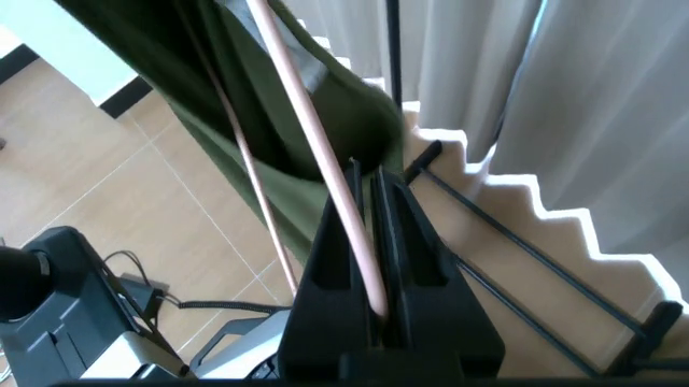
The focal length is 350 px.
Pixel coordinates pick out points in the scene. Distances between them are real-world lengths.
Question: how far is it point 31,302 to point 446,140
Answer: ~103.7 centimetres.

Question: how far is it point 113,259 to point 467,70
Answer: ~132.1 centimetres.

Question: how far is it point 149,238 to point 624,319
Answer: ~145.1 centimetres.

Question: Can you tell if point 446,140 is more than 200 centimetres away from the camera? Write 1 for yes and 0 for no.
Answer: 0

Question: Which one is farther, camera-wise: point 113,259 or point 624,319?
Answer: Point 113,259.

Question: Quick one: depth of point 122,194?
Answer: ~136.0 centimetres.

Question: what depth is point 149,238 at
Answer: ~125.7 centimetres.

Question: depth from camera for point 31,302
Answer: ~42.4 centimetres.

